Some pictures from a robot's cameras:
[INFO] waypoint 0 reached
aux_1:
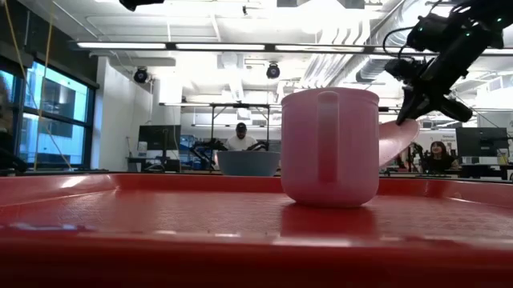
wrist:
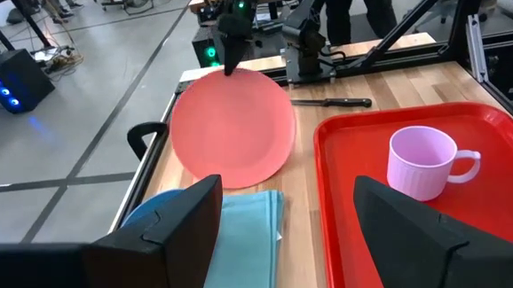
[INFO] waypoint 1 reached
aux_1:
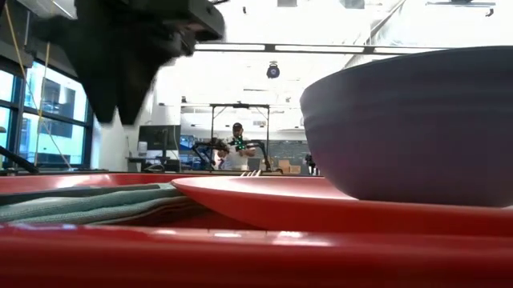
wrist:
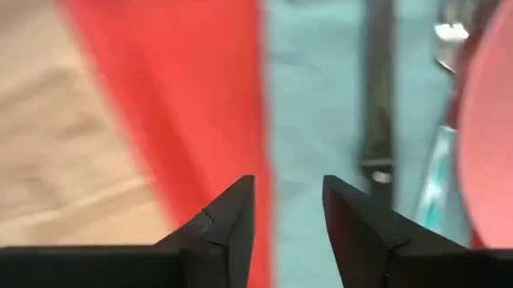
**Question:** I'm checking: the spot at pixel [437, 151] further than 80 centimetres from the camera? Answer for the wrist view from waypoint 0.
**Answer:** no

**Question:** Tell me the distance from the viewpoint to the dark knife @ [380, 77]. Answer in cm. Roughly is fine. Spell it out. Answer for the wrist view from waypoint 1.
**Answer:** sixteen centimetres

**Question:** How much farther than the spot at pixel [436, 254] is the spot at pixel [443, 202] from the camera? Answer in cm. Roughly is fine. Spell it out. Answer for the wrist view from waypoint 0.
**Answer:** thirty-seven centimetres

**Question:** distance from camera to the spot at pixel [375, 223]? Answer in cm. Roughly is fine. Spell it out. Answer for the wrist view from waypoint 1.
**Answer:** seven centimetres

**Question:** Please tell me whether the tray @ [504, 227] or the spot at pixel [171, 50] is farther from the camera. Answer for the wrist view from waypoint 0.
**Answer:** the spot at pixel [171, 50]

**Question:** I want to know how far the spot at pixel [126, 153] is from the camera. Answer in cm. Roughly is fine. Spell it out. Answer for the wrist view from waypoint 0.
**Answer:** two hundred sixteen centimetres

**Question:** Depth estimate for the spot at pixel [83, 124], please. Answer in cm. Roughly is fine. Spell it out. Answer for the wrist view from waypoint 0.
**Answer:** two hundred sixty centimetres

